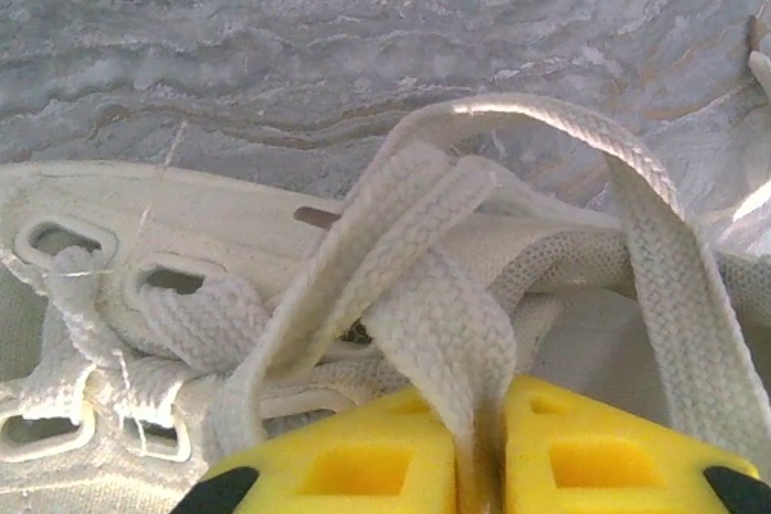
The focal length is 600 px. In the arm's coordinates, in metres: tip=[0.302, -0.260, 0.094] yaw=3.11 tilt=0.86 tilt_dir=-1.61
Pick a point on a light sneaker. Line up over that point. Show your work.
Light sneaker: at (170, 314)
Where the gripper would land: (477, 425)
Offset right in the image ≈ -0.055 m
Offset up in the image ≈ 0.016 m
Image right, in the arm's axes = (cos(yaw), sin(yaw)) = (cos(3.11), sin(3.11)) = (-1.000, 0.032)
Image up, in the arm's axes = (-sin(yaw), cos(yaw)) = (-0.032, -1.000)
Move = offset right × image right + offset up × image up = -0.055 × (-1.000, 0.032) + 0.016 × (-0.032, -1.000) = (0.054, -0.018) m
Goal = tip + move = (0.302, -0.260) + (0.054, -0.018) = (0.356, -0.278) m
Distance to move = √(0.054² + (-0.018)²) = 0.057 m
Lined up already (within 0.02 m)? 0.057 ≥ 0.02, so no
